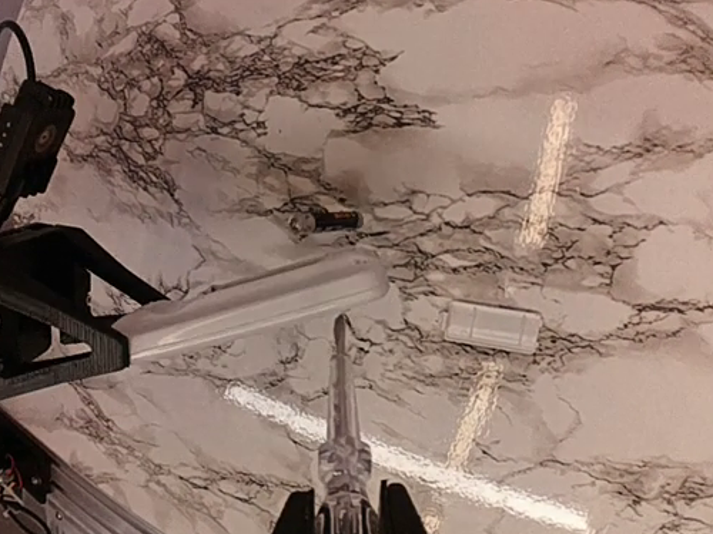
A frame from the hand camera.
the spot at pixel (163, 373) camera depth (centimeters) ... 36.8
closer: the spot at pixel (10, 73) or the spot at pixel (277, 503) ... spot at pixel (277, 503)
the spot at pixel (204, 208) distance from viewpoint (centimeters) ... 35.3
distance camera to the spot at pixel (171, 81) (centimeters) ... 36.5
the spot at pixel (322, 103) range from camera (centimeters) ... 32.0
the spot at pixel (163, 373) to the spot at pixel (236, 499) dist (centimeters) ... 11.6
